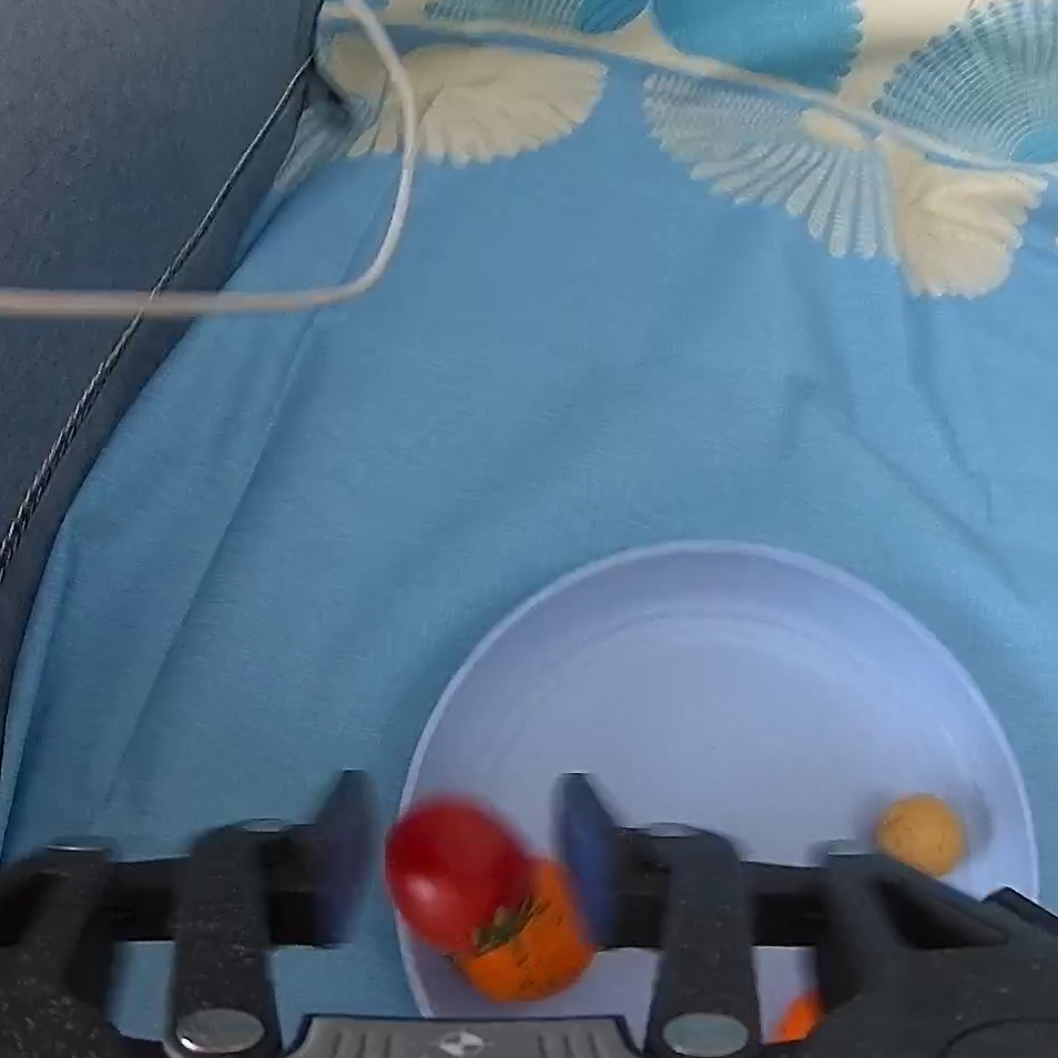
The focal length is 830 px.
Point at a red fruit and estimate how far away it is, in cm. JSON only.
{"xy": [457, 868], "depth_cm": 18.6}
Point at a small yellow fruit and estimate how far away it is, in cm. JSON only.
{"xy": [919, 828], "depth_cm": 21.6}
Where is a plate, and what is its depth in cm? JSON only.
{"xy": [746, 693], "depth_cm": 24.7}
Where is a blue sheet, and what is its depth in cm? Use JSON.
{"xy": [999, 403], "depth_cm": 33.3}
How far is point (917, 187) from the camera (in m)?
0.397
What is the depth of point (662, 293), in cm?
34.2
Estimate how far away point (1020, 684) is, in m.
0.263
